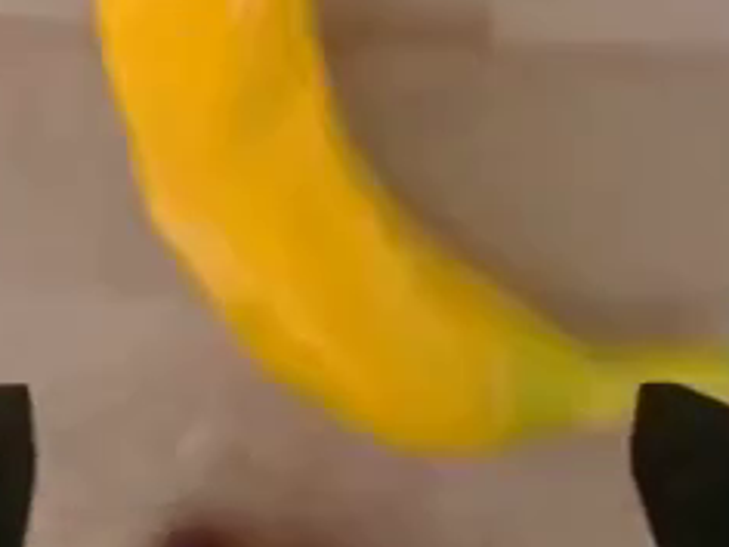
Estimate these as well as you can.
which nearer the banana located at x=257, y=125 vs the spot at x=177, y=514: banana located at x=257, y=125
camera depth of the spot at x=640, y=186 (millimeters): 174
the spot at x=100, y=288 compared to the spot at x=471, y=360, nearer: spot at x=471, y=360
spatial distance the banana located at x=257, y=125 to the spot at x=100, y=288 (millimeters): 62
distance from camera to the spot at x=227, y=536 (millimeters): 205
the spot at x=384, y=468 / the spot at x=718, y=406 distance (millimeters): 105
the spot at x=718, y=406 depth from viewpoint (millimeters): 101
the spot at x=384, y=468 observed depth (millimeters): 198
